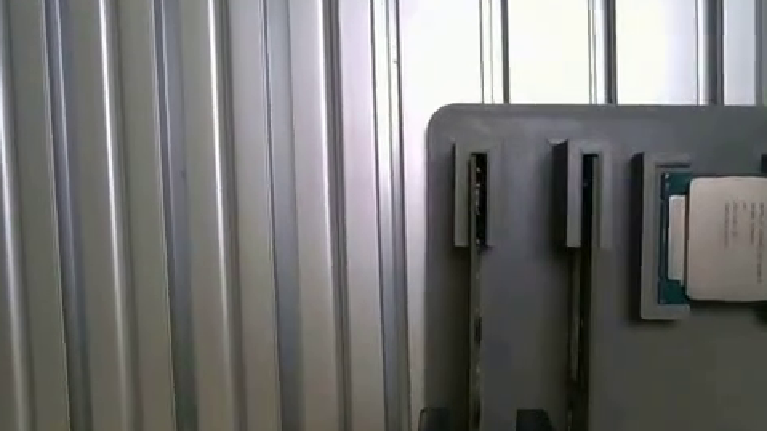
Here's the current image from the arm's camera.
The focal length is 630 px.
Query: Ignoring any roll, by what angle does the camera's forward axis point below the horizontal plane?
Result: Approximately 85 degrees.
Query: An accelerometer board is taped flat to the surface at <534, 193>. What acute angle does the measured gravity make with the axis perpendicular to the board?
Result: Approximately 0 degrees.
